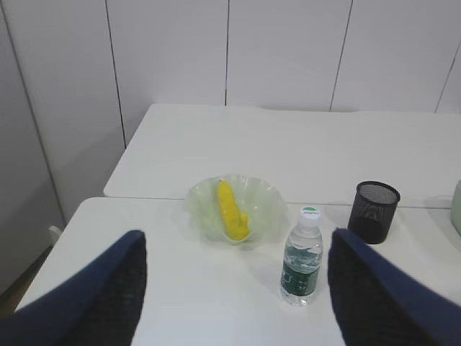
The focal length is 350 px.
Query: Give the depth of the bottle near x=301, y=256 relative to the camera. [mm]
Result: 551 millimetres
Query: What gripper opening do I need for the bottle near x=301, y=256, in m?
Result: 0.058 metres
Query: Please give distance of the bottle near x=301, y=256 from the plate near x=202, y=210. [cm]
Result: 29.0 centimetres
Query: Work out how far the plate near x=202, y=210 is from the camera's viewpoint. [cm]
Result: 78.1 centimetres
